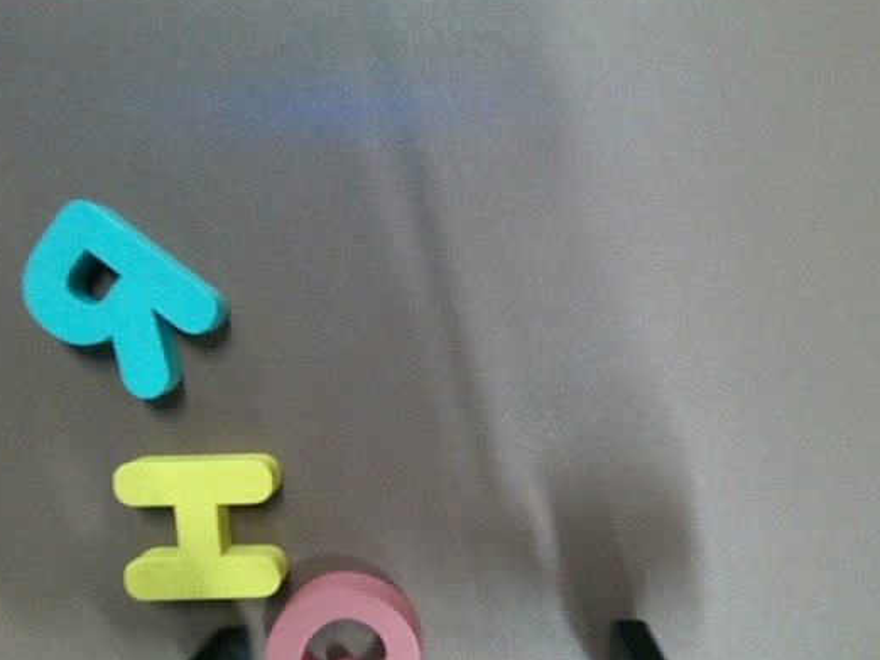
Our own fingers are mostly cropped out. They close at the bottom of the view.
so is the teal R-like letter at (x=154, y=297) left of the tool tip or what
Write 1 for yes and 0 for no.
1
